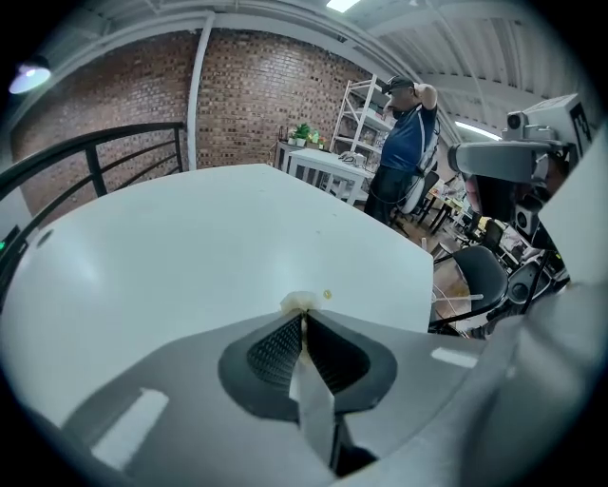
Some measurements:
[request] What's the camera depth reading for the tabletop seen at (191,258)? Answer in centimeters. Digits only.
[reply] 13.5
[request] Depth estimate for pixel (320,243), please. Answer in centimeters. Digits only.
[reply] 20.1
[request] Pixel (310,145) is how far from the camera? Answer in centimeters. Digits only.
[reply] 163.8
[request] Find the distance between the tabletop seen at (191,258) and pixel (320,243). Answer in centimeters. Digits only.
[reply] 16.2
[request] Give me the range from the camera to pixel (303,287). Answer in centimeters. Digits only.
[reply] 14.2
